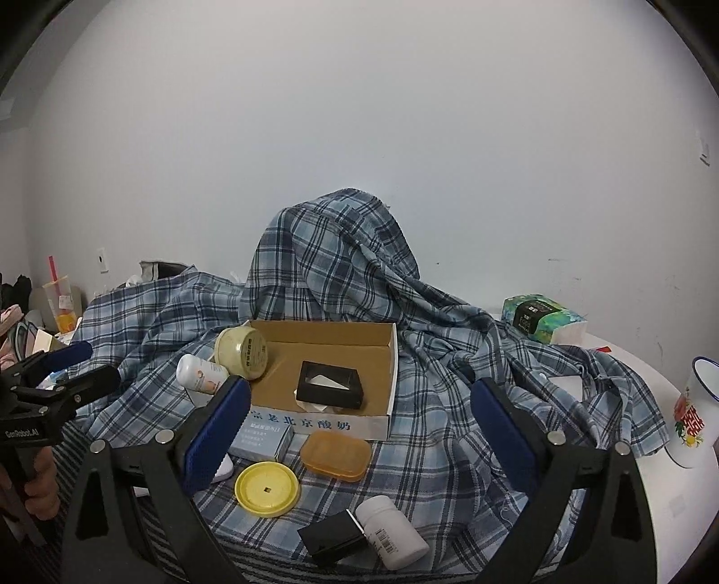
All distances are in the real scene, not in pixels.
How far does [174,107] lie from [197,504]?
817 mm

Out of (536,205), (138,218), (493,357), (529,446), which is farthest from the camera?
(138,218)

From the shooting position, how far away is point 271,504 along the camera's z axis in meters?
0.176

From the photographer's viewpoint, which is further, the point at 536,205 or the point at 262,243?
the point at 536,205

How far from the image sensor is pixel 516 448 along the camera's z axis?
66mm

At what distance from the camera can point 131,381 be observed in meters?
0.316

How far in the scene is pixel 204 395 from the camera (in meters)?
0.266

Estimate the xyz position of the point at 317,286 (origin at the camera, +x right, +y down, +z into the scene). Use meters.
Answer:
(-0.059, -0.019, 0.394)

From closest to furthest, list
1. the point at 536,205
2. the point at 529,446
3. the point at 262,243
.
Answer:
the point at 529,446, the point at 262,243, the point at 536,205

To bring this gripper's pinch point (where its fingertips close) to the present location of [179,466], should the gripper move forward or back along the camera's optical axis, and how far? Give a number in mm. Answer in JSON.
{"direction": "back", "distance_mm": 77}

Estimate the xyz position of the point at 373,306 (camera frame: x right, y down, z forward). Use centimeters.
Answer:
(2.3, 0.9, 40.6)

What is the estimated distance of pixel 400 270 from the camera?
0.400 meters

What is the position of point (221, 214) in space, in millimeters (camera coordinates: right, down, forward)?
(-311, -195, 555)

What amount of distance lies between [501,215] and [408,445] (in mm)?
433

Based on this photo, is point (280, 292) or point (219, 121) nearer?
point (280, 292)

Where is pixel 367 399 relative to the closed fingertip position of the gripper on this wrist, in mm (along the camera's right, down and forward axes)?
(10, 81, 185)

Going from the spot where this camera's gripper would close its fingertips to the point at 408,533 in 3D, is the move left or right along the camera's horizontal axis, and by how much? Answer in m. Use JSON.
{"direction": "right", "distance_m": 0.033}

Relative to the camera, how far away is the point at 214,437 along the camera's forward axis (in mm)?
71

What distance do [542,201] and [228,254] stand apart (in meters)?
0.685

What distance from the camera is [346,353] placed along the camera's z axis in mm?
401

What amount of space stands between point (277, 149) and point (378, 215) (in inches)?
11.00

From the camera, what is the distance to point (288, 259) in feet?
1.336

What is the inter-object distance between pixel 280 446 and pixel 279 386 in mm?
117

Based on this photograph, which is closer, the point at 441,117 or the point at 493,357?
the point at 493,357

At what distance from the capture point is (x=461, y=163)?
1.431ft

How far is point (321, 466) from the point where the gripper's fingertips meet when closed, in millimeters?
141

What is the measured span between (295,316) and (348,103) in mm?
405
